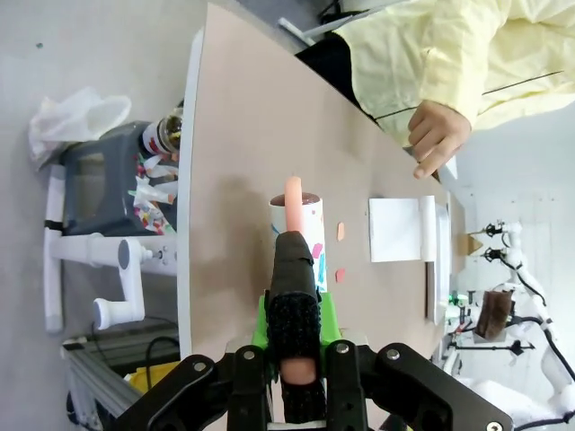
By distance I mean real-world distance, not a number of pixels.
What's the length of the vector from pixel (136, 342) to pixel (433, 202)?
94.6 centimeters
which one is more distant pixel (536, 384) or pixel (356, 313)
Pixel (536, 384)
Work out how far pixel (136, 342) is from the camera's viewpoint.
92.6 centimeters
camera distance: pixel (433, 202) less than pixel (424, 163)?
Nope
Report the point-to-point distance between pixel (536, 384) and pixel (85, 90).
470.8 centimeters
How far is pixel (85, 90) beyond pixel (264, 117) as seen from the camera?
37.7 centimeters
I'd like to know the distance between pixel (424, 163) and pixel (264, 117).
25.3 centimeters
